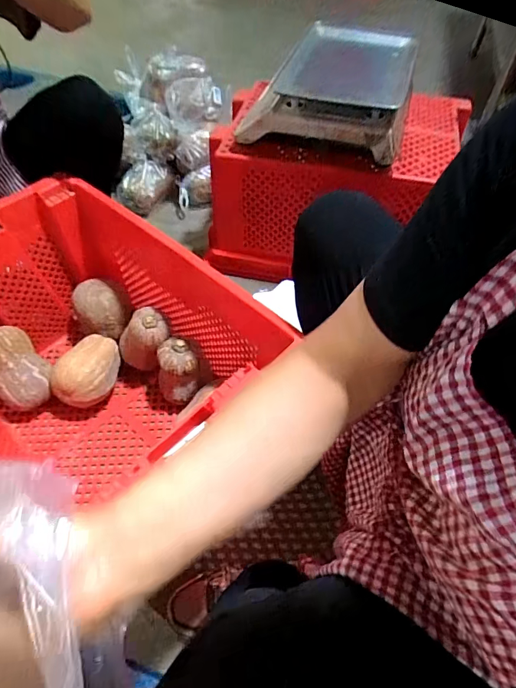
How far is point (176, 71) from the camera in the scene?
42.85 inches

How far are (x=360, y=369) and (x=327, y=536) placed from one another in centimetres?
49.4

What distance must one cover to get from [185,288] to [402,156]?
1.656 ft

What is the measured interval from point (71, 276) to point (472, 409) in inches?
35.00

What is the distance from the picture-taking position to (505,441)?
0.241 meters

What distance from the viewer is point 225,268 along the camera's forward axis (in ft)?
3.468

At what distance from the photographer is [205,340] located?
0.791 m

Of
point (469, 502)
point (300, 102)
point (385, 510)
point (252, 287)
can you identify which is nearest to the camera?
point (469, 502)

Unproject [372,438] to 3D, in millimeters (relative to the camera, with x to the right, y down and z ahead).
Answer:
(134, 111, 468)

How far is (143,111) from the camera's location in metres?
1.147

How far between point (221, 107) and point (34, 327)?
2.552 ft

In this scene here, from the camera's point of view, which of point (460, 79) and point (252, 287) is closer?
point (252, 287)

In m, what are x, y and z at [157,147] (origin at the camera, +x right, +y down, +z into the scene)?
(-0.283, -0.556, 1.129)

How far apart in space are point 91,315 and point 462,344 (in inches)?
30.30

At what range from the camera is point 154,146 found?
1.123 metres

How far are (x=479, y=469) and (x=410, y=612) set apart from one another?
153mm

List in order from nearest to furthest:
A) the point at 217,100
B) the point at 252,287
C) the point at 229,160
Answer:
the point at 229,160, the point at 252,287, the point at 217,100

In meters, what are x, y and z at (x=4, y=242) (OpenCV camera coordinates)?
(-0.478, -0.192, 0.752)

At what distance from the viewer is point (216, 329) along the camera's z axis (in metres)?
0.717

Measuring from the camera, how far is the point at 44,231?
2.632 feet

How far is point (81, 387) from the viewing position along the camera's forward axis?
75.8 cm

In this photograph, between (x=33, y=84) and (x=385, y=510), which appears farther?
(x=33, y=84)

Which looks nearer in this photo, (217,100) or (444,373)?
(444,373)
